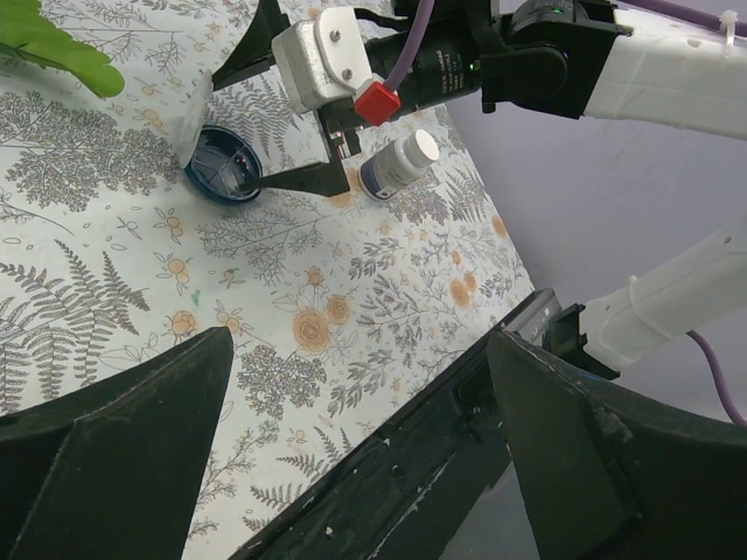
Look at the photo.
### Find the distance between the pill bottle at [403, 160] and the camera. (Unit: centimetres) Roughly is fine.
49 cm

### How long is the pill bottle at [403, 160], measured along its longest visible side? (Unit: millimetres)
95 mm

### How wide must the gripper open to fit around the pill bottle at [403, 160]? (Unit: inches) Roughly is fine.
2 in

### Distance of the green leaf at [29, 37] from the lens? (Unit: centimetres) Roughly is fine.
29 cm

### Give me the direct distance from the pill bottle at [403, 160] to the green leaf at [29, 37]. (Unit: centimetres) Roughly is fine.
33 cm

